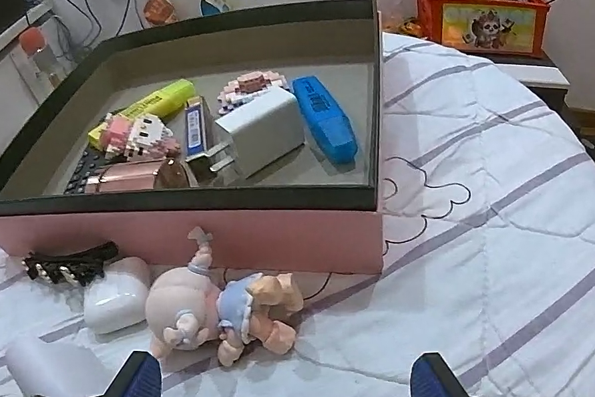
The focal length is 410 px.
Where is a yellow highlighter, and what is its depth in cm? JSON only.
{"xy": [166, 101], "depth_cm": 31.6}
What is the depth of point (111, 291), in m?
0.213
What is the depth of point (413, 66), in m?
0.314
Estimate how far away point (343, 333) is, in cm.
19.0
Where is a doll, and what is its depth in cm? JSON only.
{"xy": [189, 312], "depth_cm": 18.1}
